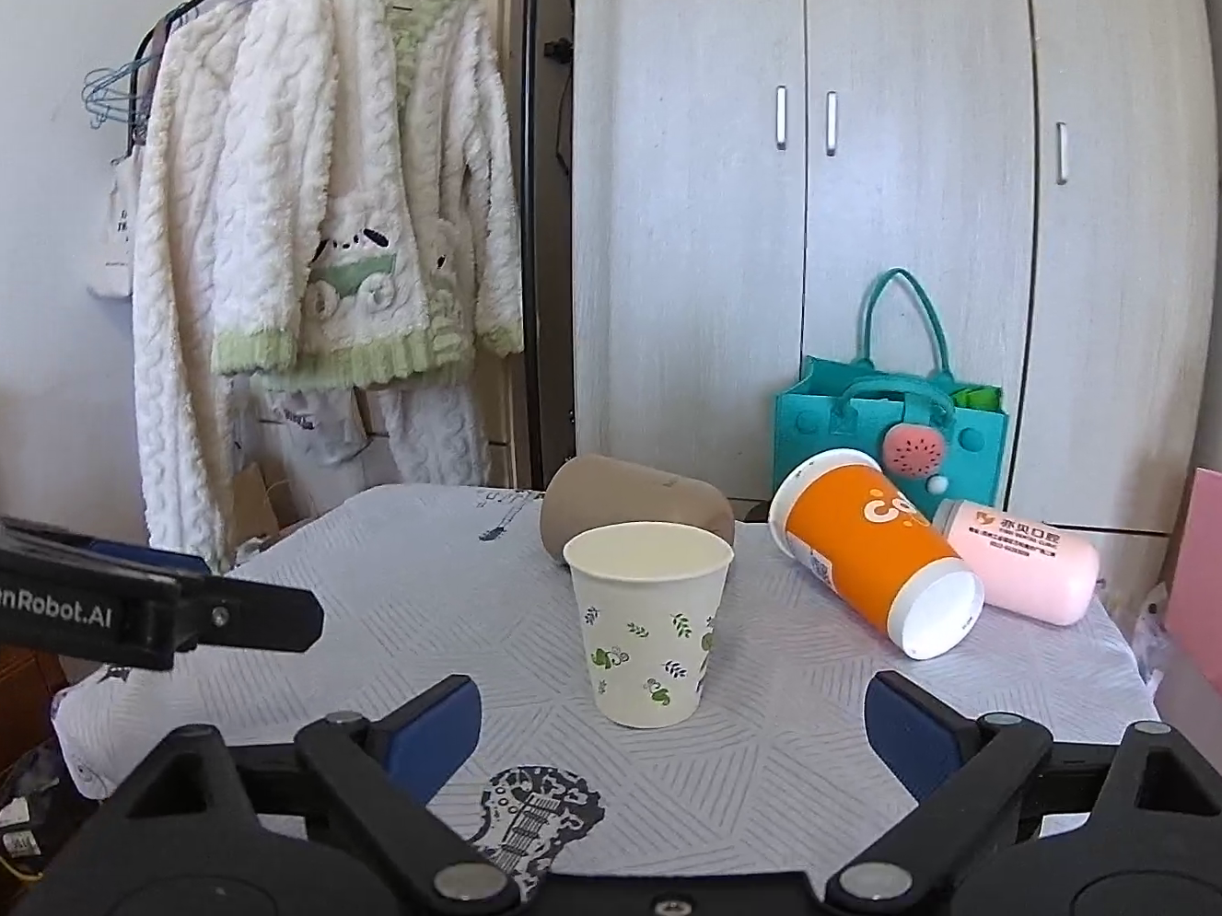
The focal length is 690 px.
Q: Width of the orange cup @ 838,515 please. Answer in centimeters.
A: Around 6.7 cm across.
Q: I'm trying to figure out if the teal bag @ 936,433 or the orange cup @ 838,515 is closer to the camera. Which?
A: The orange cup sits closer.
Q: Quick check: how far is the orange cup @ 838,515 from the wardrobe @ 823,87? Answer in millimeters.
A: approx 770 mm
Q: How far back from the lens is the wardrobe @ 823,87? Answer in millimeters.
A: Close to 825 mm.
